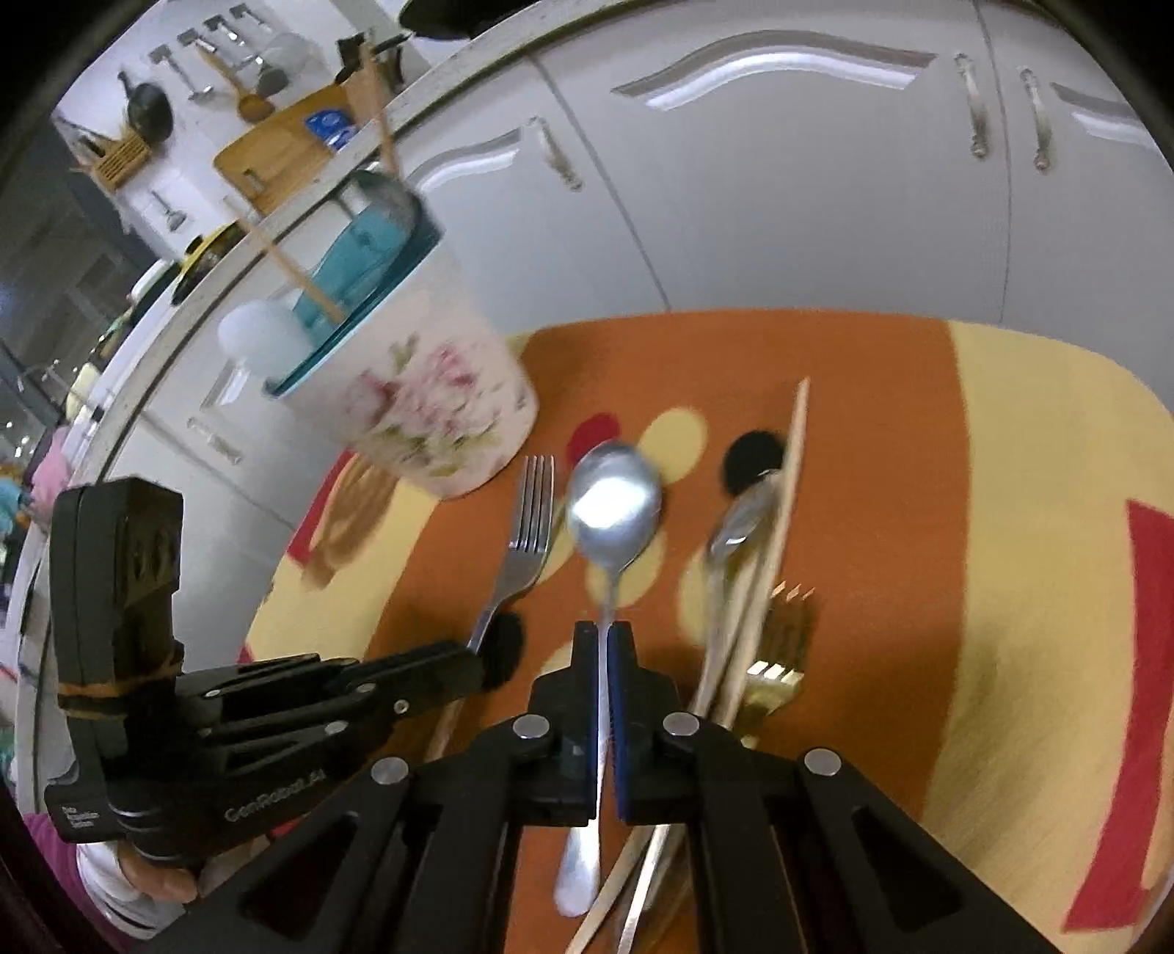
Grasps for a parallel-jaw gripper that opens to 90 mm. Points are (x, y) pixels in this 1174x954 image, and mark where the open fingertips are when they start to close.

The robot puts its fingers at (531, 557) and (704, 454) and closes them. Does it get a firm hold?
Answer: Yes

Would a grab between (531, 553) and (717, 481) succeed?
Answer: Yes

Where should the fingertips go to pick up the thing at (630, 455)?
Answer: [[558, 515], [688, 500]]

